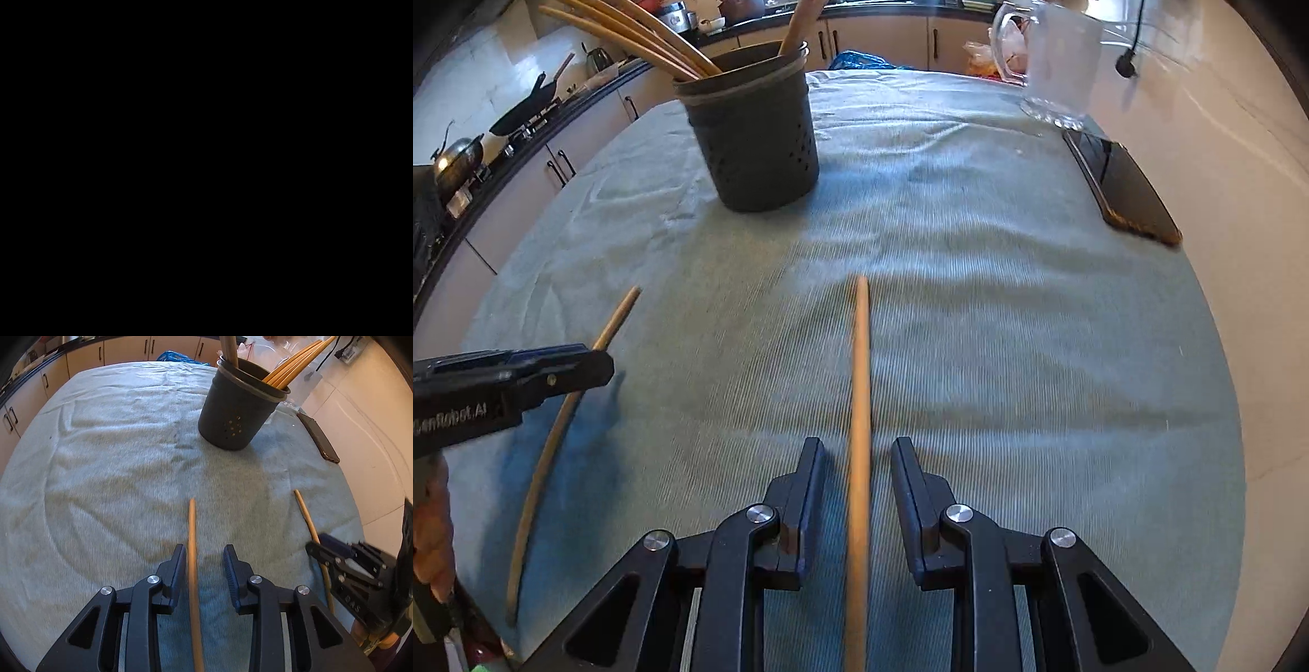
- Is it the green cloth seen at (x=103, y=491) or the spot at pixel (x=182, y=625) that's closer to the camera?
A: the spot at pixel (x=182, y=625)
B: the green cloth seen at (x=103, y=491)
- A
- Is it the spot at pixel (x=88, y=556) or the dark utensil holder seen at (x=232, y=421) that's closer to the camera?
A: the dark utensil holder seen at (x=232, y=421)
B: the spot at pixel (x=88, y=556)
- B
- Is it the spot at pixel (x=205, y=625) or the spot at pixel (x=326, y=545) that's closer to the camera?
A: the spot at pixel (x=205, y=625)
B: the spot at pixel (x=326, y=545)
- A
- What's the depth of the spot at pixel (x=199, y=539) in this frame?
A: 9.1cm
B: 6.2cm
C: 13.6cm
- C
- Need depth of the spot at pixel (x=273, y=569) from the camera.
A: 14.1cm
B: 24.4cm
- A
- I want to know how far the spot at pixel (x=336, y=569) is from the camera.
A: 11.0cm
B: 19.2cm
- A
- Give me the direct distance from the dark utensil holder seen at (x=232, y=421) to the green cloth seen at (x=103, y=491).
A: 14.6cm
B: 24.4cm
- A
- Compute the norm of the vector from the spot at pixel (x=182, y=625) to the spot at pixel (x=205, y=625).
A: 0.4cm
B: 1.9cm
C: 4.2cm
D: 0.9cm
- B
